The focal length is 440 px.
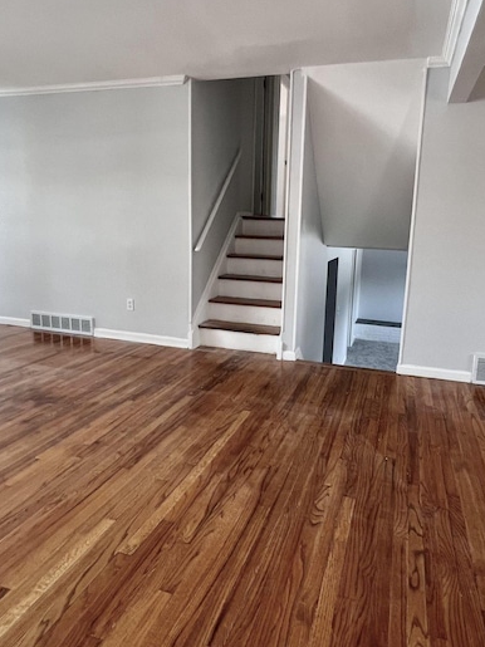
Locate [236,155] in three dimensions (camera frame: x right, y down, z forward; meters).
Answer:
(-0.05, -1.99, 5.02)

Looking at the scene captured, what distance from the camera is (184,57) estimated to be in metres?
3.30

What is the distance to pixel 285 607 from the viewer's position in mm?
1434

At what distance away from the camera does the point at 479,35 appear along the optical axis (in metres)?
1.90

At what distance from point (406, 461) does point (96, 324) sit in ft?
11.2

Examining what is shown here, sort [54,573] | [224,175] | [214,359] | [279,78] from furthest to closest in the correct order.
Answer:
[279,78]
[224,175]
[214,359]
[54,573]

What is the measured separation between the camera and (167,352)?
13.6 feet

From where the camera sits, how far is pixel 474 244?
315 centimetres

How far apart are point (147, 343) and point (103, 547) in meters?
2.80

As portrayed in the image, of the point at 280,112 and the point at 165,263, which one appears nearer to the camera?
the point at 165,263

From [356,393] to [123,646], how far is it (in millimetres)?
2215

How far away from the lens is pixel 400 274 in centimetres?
853

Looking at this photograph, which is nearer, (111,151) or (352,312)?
(111,151)

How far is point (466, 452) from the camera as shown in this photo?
2.35 m

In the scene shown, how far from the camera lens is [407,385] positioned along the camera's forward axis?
3.32 m

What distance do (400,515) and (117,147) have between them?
3.89 metres

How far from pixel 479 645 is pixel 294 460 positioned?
1.12 metres

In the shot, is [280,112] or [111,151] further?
[280,112]

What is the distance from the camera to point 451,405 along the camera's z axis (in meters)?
2.95

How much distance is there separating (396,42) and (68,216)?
3421mm

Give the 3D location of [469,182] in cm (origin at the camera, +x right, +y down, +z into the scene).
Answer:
(170, -106, 308)

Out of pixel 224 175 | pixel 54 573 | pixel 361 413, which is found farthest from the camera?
pixel 224 175

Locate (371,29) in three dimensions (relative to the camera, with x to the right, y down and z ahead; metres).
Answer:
(0.81, -1.85, 2.57)
